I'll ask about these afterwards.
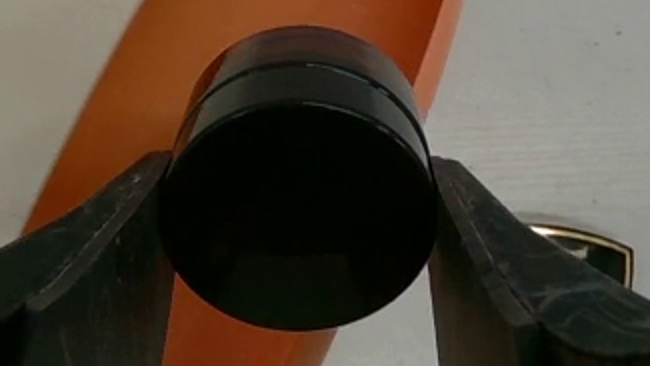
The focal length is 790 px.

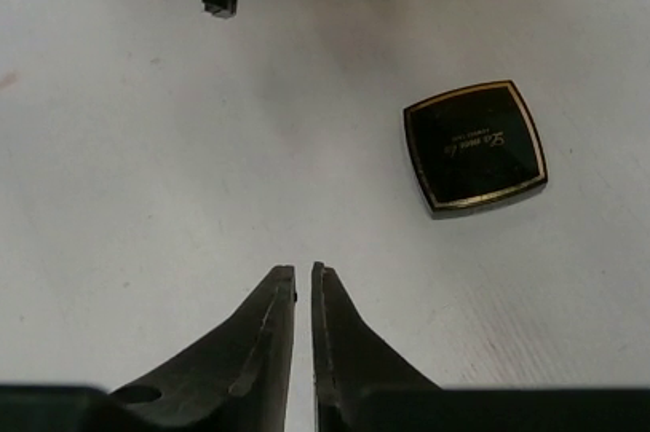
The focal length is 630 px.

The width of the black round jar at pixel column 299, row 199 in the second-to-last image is 0.044 m.
